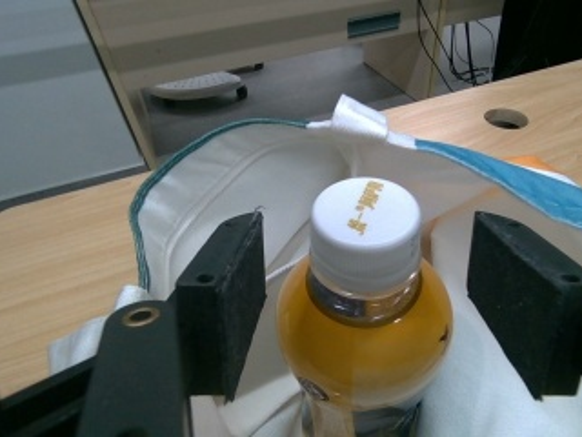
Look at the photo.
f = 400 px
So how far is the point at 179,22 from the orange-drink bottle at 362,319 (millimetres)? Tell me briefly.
Roughly 1319 mm.
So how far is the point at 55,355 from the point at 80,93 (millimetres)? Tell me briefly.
Roughly 1214 mm.
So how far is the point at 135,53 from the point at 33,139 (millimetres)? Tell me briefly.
Roughly 405 mm.
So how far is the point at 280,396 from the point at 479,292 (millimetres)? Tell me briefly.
Roughly 155 mm.
